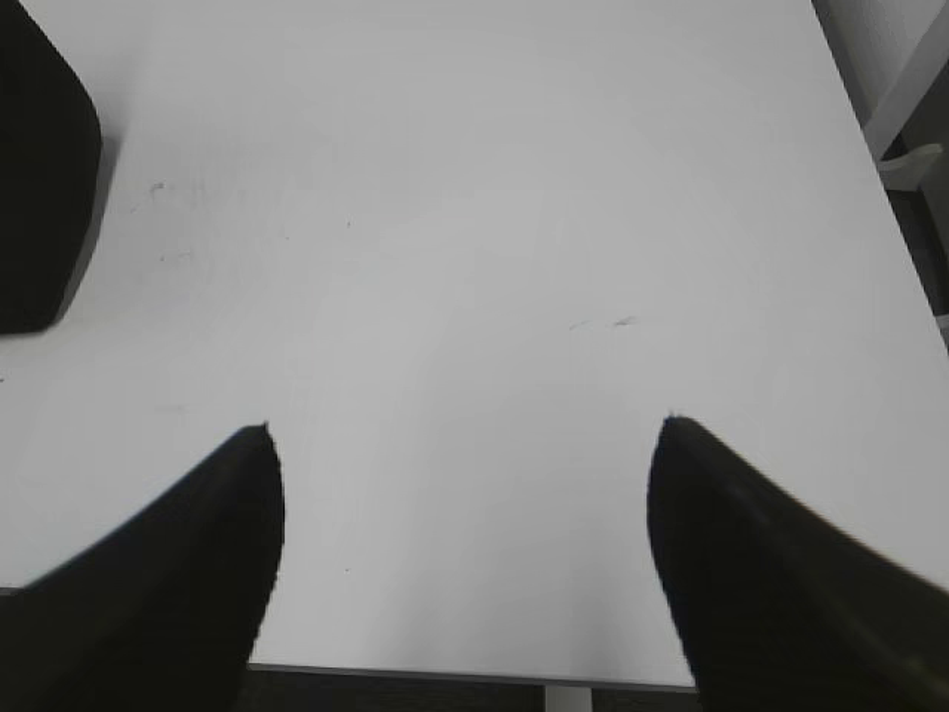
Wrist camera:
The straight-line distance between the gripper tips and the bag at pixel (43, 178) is 34 centimeters.
